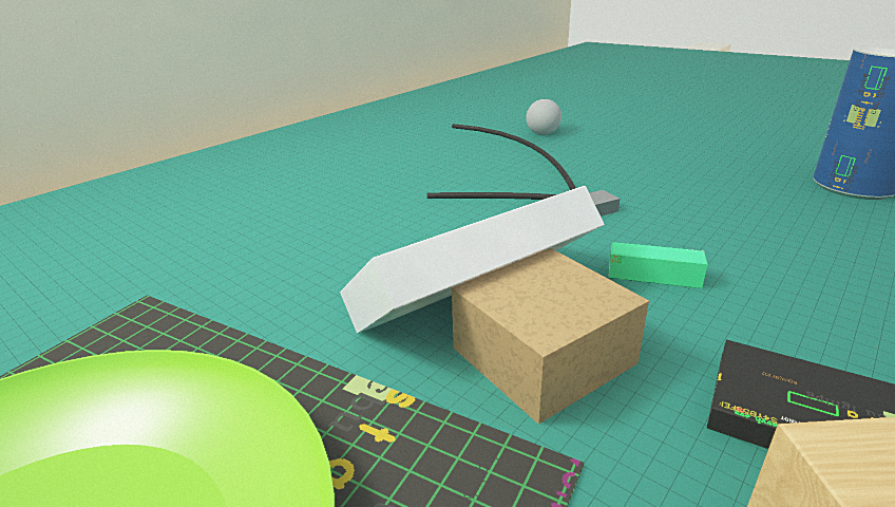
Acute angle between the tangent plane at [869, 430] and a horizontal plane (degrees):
0
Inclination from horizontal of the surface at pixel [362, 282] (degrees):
90
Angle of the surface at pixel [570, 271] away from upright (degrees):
90
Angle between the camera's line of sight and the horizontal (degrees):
29
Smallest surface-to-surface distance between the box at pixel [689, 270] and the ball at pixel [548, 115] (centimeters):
30
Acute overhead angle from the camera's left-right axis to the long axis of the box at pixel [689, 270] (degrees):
16
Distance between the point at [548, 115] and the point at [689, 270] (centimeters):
33
